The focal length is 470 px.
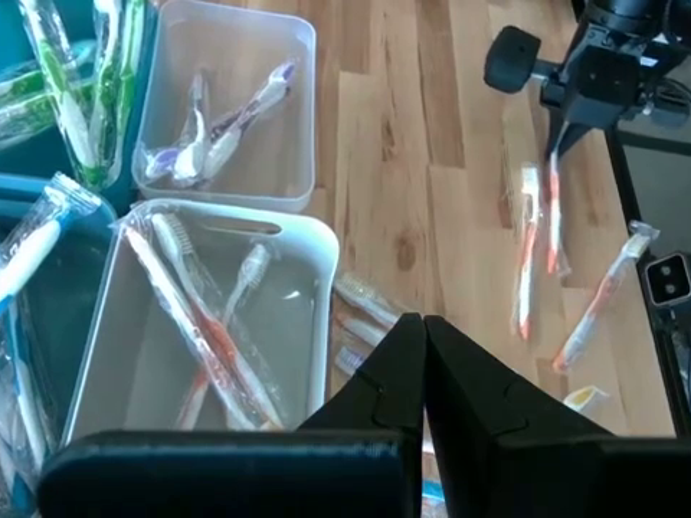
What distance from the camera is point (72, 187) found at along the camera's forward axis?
30.1 centimetres

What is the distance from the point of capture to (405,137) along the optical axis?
0.467m

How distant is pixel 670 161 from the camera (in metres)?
1.663

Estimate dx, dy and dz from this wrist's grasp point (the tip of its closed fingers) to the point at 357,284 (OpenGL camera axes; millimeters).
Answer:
(-8, 0, -264)

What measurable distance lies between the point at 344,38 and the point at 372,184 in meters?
0.182

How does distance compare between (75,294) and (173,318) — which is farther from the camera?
(75,294)

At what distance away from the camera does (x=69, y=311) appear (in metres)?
0.344

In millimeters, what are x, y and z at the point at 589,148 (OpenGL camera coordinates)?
(277, 125, -510)

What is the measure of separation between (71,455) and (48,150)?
383mm

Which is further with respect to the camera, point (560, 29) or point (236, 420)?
point (560, 29)

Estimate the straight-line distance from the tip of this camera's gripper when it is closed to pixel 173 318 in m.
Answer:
0.230

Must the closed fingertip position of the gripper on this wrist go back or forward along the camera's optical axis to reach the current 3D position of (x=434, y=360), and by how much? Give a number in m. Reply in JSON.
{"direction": "back", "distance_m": 0.023}

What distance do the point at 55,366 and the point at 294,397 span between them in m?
0.160

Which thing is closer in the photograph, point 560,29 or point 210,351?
point 210,351

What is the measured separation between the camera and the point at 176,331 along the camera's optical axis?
1.155 feet

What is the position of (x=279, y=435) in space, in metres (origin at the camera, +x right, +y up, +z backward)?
(-0.005, -0.014, -0.037)

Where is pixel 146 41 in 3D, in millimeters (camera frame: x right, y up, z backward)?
(-158, 173, -381)

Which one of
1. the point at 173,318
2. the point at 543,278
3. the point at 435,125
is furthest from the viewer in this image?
the point at 435,125

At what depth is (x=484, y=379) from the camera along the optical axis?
7.2cm

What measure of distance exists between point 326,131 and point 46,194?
0.790ft

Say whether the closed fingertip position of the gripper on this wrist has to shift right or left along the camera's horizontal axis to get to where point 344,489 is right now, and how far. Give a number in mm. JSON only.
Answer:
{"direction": "left", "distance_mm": 18}

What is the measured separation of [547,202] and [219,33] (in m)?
0.355

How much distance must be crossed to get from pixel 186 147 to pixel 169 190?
0.035m

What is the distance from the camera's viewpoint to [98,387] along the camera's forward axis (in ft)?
0.913

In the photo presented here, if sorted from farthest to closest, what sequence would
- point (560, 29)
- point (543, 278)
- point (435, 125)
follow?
point (560, 29)
point (435, 125)
point (543, 278)

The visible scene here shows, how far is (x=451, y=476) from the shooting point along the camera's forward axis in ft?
0.259

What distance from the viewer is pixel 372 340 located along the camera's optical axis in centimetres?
37.3
